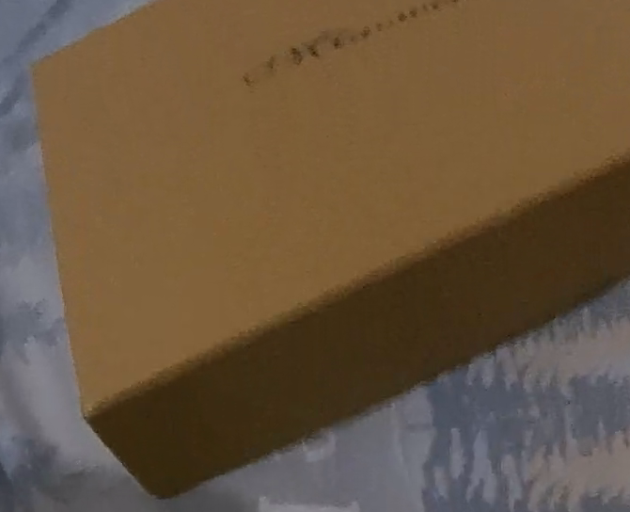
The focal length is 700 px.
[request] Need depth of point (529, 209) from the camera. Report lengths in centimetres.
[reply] 17.9 cm
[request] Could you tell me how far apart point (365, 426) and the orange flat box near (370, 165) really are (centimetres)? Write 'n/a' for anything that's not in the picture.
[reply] 7.5 cm
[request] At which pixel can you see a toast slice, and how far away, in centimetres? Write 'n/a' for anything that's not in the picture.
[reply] n/a
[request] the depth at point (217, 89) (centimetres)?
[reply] 25.2 cm
